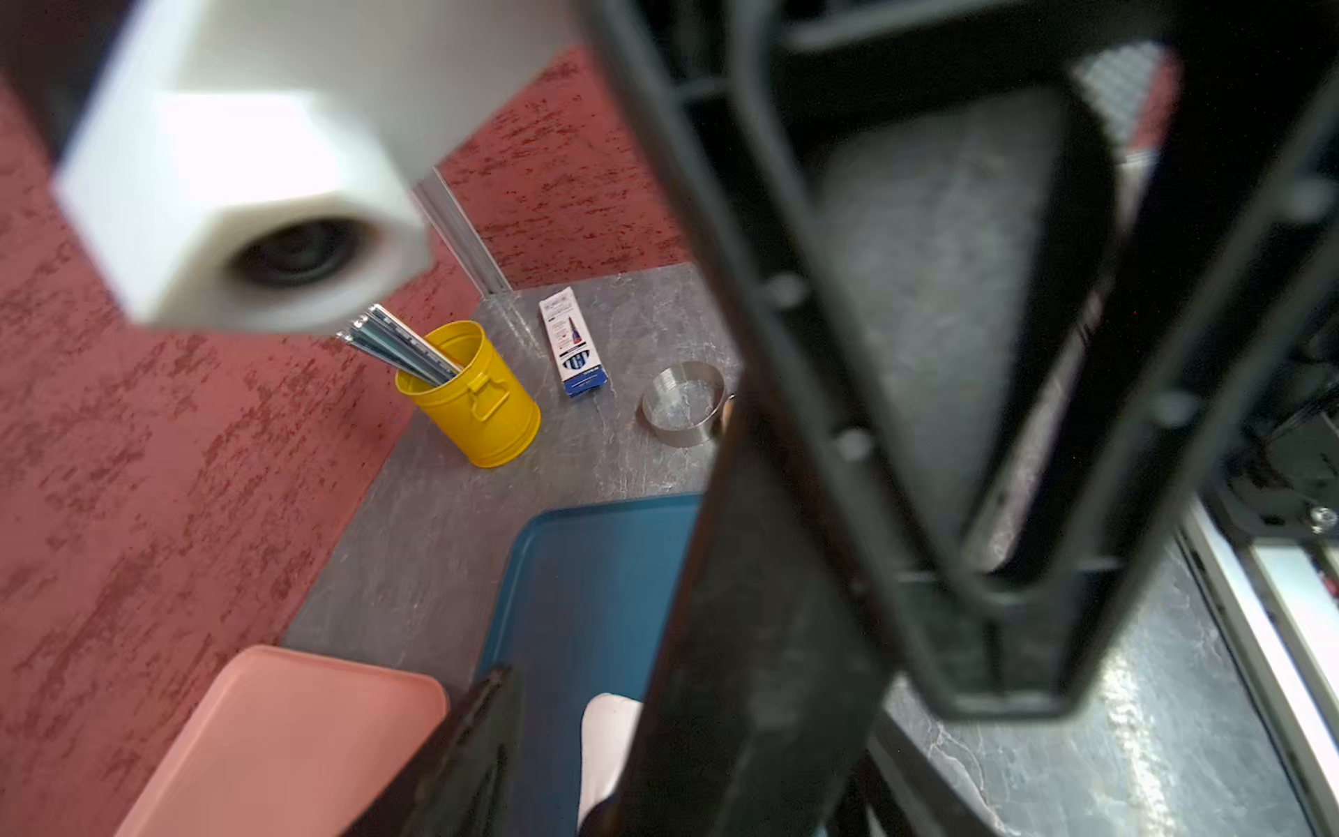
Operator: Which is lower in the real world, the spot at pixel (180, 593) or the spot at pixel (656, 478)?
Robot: The spot at pixel (656, 478)
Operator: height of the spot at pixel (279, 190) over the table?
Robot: 333 mm
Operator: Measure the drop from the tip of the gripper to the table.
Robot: 244 mm
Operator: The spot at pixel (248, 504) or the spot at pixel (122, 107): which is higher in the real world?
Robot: The spot at pixel (122, 107)
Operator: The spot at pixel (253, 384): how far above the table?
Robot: 143 mm
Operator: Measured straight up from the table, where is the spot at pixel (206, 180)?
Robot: 337 mm
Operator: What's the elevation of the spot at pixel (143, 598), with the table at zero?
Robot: 103 mm
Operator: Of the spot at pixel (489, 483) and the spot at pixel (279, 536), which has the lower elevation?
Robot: The spot at pixel (489, 483)
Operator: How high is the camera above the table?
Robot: 345 mm
